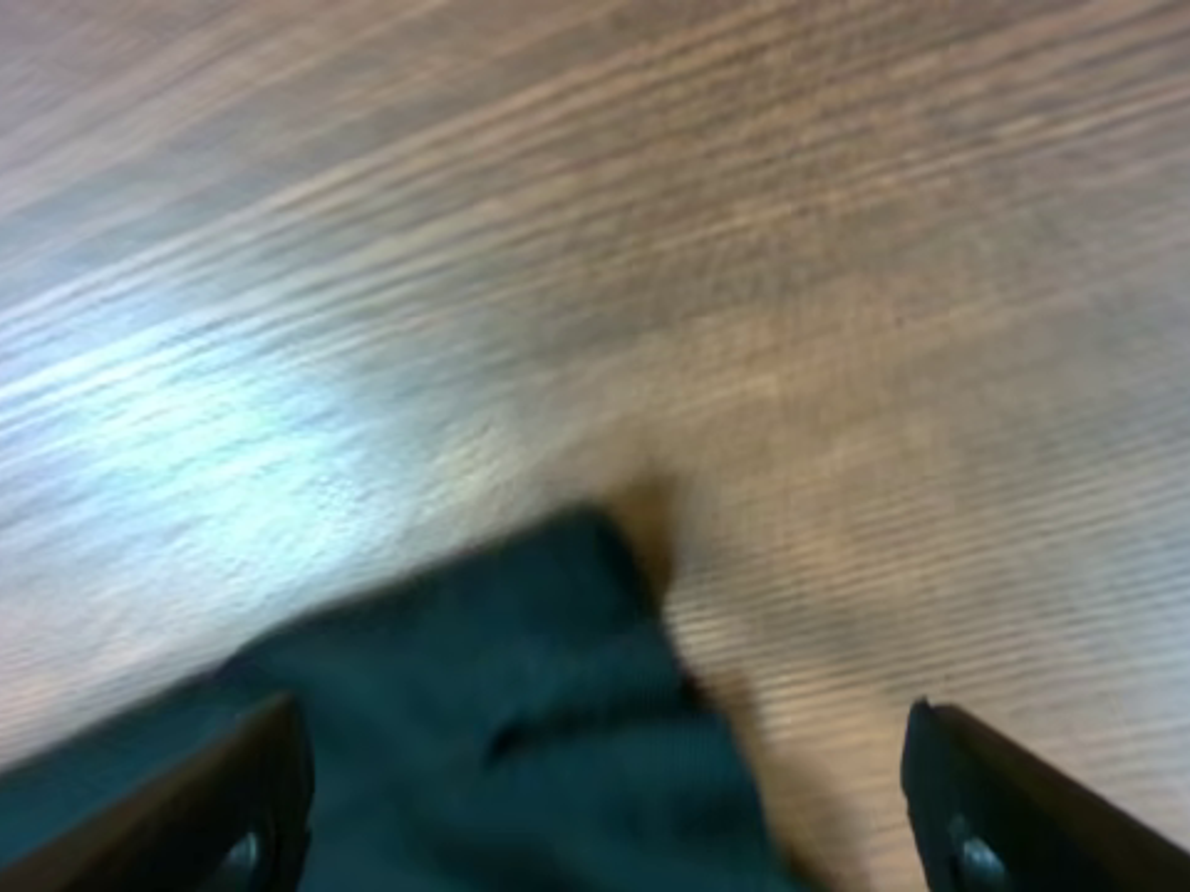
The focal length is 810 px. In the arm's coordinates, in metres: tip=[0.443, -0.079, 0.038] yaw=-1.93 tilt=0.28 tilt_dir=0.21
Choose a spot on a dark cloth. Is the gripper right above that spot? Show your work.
Dark cloth: pixel (529, 766)
Where the gripper would land: (663, 600)
Gap right in the image ~ -0.025 m
Gap up in the image ~ -0.036 m
Image right, in the arm's axes = (cos(yaw), sin(yaw)) = (cos(-1.93), sin(-1.93)) = (-0.352, -0.936)
Image up, in the arm's axes = (-sin(yaw), cos(yaw)) = (0.936, -0.352)
Move = gap right * image right + gap up * image up = -0.025 * (-0.352, -0.936) + (-0.036) * (0.936, -0.352) = (-0.025, 0.036) m
Goal = tip + move = (0.443, -0.079) + (-0.025, 0.036) = (0.418, -0.043) m
Distance to move = sqrt((-0.025)**2 + 0.036**2) = 0.044 m
Lined up (within 0.02 m)? 0.044 >= 0.02, so no
